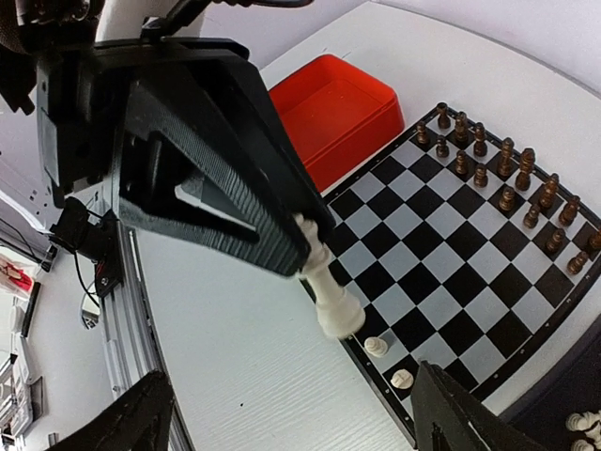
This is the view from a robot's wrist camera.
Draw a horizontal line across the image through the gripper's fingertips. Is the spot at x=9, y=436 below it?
Yes.
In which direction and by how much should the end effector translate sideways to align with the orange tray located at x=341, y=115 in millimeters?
77 millimetres right.
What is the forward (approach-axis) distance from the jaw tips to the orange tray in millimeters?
426 millimetres.
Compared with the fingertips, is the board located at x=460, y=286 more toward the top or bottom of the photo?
Top.
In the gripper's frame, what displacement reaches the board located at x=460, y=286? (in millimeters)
157 millimetres right / 82 millimetres down / 154 millimetres forward.
